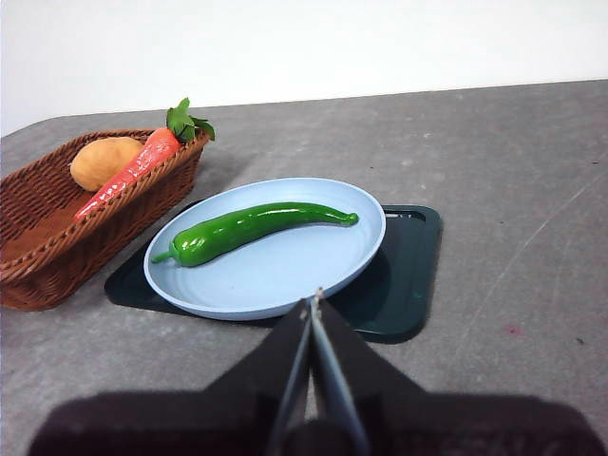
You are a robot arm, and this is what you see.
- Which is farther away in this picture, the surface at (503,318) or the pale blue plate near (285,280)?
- The pale blue plate near (285,280).
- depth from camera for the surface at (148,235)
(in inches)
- About 17.6 inches.
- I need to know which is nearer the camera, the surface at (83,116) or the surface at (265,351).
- The surface at (265,351).
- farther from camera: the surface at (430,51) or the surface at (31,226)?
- The surface at (430,51).
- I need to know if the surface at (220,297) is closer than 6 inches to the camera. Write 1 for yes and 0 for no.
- 0
